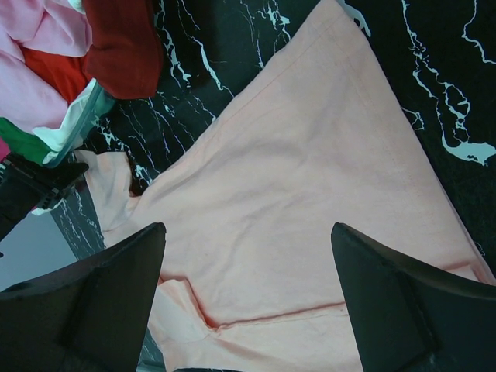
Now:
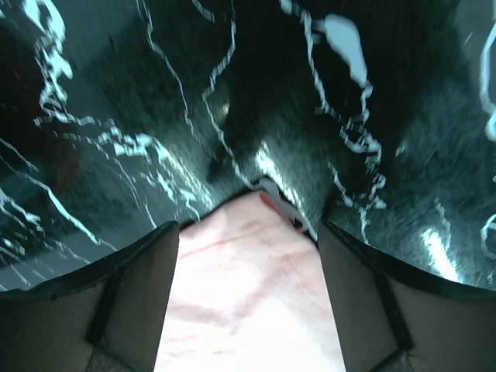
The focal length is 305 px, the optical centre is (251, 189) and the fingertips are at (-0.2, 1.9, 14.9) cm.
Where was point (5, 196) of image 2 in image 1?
[176, 61]
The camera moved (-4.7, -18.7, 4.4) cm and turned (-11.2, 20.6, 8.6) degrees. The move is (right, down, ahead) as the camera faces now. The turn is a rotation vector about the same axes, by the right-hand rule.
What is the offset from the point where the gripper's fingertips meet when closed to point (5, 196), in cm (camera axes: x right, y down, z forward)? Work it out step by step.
In image 1: (176, 61)
Lens distortion: small
With the camera's turn undone = (176, 61) rotated by (11.2, -20.6, -8.6) degrees = (-10, -26)
Shift in y = -26 - 196 = -222 px
Pixels from centre = -26 - 189 = -215 px
Depth = (focal length * move down - pixels from centre * move ahead) / shift = (305 * (-18.7) - (-215) * 4.4) / (-222) = (-5703.5 - (-946)) / (-222) = -4757.5 / (-222) = 21.4 cm
Right of the camera: about -17.6 cm
Down from the camera: about 0.5 cm
From the fingertips = (right, down, depth) - fingertips = (-17.6, 0.5, 21.4) - (-0.2, 1.9, 14.9) = (-17.4, -1.4, 6.5) cm
Would the fingertips close on that exact spot? no
